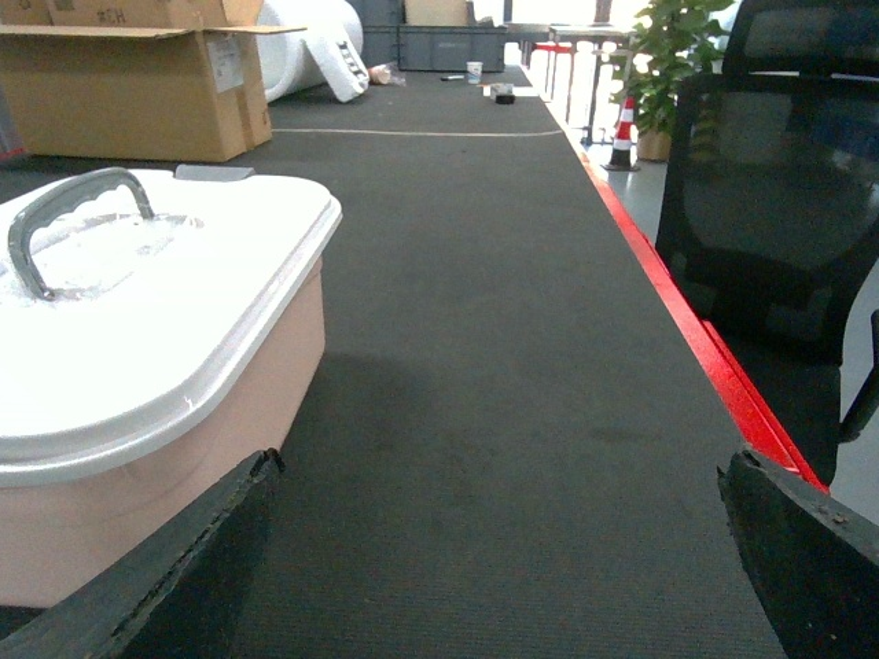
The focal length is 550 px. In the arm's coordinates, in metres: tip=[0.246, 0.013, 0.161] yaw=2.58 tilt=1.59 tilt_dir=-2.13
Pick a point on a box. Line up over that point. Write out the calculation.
Box: at (153, 452)
Spot straight below the gripper: below the image
Error right in the image ≈ -0.127 m
Error up in the image ≈ 0.089 m
Image right, in the arm's axes = (cos(yaw), sin(yaw)) = (cos(2.58), sin(2.58)) = (-0.846, 0.533)
Image up, in the arm's axes = (-sin(yaw), cos(yaw)) = (-0.533, -0.846)
Move = error right * image right + error up * image up = -0.127 * (-0.846, 0.533) + 0.089 * (-0.533, -0.846) = (0.060, -0.143) m
New position = tip + move = (0.246, 0.013) + (0.060, -0.143) = (0.306, -0.130) m
Length of the move = sqrt(0.060^2 + (-0.143)^2) = 0.155 m
Already lined up (within 0.02 m)? 0.155 >= 0.02, so no
